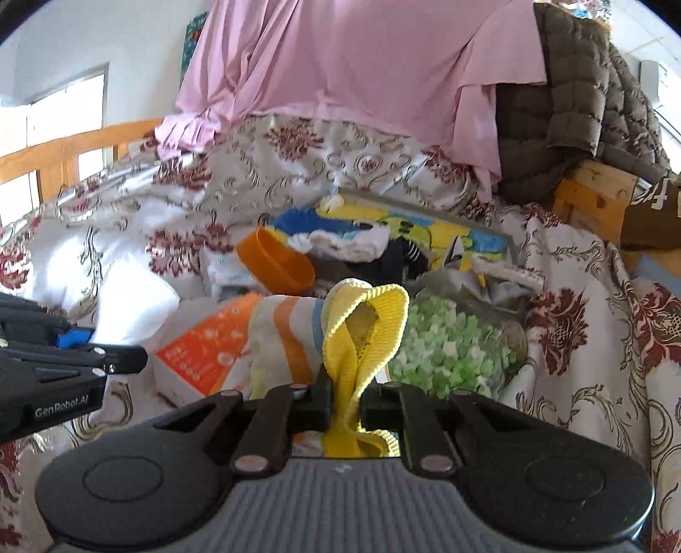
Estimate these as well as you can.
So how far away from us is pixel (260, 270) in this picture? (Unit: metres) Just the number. 0.35
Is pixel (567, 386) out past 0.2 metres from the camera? Yes
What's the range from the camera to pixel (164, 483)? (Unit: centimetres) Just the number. 4
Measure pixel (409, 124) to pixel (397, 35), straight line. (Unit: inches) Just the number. 14
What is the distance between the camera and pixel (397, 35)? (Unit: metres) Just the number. 0.80
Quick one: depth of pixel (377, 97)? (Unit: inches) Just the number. 36
